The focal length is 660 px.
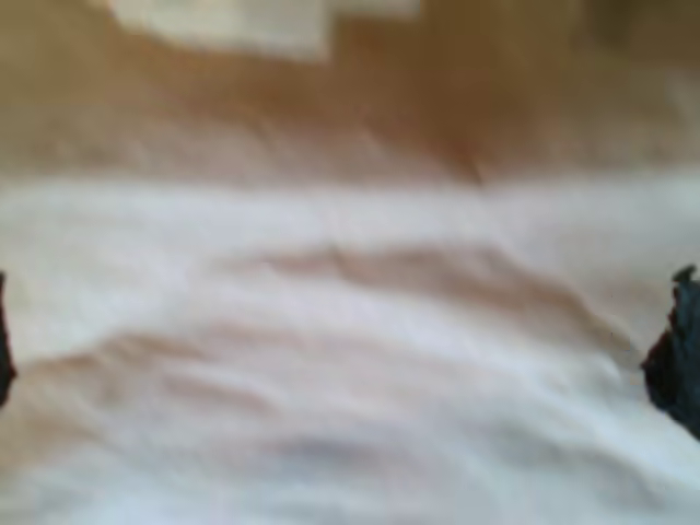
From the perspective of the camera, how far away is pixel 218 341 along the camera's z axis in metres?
0.21

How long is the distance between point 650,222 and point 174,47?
0.11 meters

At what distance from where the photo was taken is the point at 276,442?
249mm

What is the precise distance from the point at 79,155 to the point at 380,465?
154mm

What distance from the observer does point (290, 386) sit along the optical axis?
0.747ft

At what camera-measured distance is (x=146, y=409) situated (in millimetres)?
244

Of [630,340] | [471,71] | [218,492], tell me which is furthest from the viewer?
[218,492]

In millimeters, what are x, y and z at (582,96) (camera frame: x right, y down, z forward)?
(49, -36, 140)

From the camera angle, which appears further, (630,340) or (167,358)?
(167,358)

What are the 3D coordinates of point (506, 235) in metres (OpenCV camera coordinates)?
(0.040, -0.008, 0.165)

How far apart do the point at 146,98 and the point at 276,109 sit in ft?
0.10

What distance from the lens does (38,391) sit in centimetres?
24.5

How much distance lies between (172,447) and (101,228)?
11.1cm

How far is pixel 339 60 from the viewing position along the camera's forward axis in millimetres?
145

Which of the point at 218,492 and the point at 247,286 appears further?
the point at 218,492

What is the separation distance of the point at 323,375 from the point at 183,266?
0.06 metres

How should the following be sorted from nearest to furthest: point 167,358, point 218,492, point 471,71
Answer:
point 471,71 < point 167,358 < point 218,492

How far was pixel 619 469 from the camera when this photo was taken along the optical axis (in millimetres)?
232

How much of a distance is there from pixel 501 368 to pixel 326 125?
101mm

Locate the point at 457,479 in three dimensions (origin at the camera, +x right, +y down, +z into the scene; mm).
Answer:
(41, 78, 247)

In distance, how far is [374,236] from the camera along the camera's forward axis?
171 mm

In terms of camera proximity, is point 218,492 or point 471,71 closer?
point 471,71

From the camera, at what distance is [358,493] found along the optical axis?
0.856 ft
